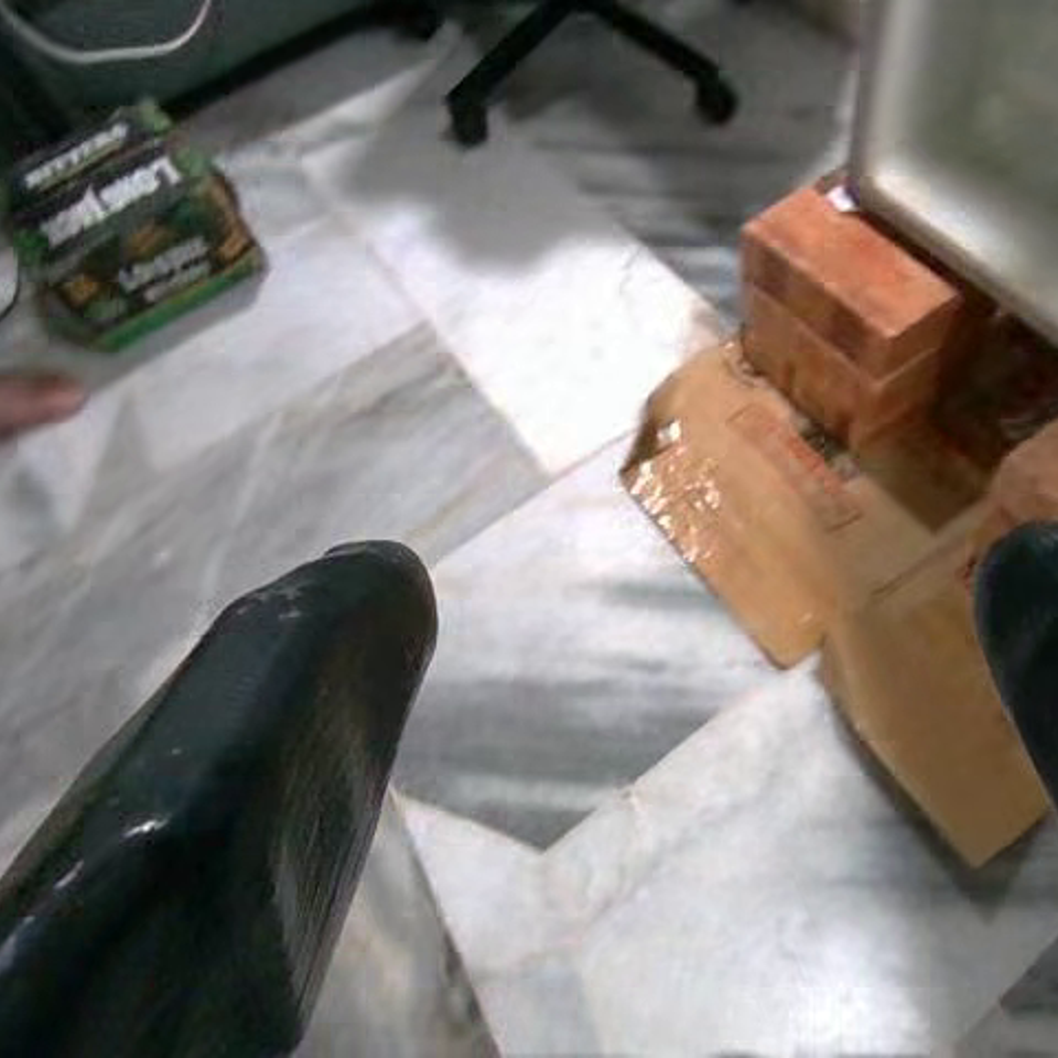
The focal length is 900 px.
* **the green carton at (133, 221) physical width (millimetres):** 246
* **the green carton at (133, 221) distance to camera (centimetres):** 103
